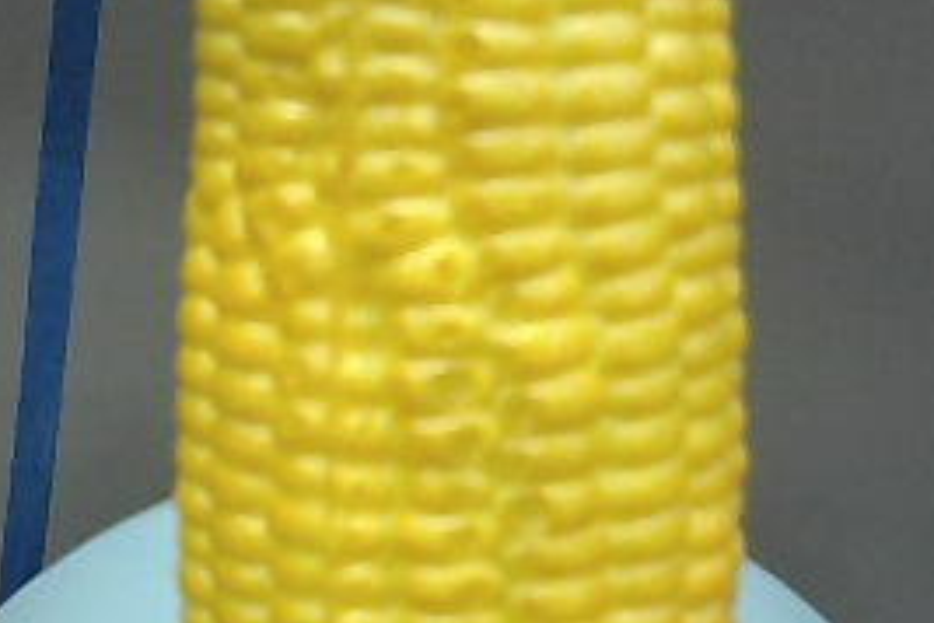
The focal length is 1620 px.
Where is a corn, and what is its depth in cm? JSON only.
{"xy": [460, 393], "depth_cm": 11.9}
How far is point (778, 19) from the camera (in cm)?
32.5
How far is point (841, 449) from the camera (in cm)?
35.8
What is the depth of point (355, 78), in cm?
11.6
